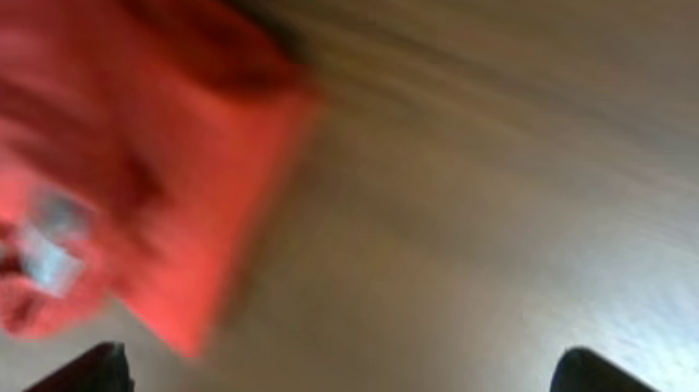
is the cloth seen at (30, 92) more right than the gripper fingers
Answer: No
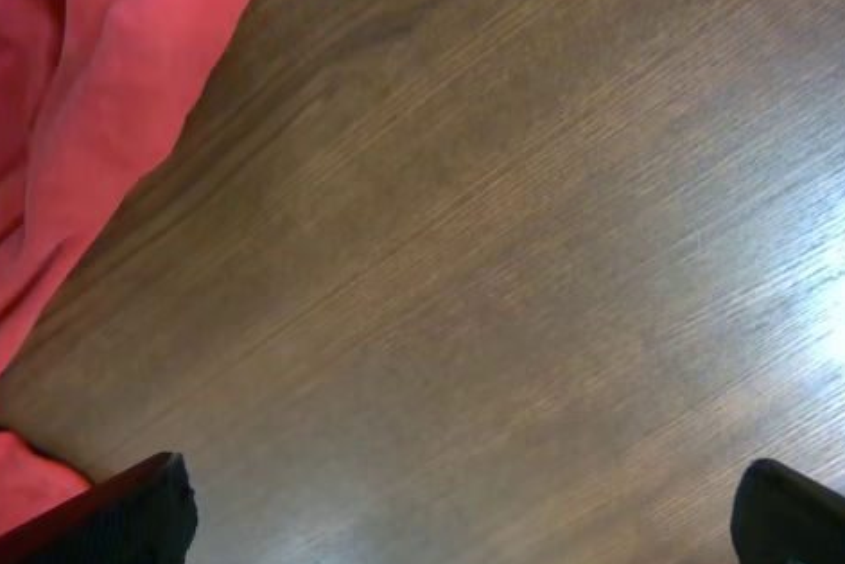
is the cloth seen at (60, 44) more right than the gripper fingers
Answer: No
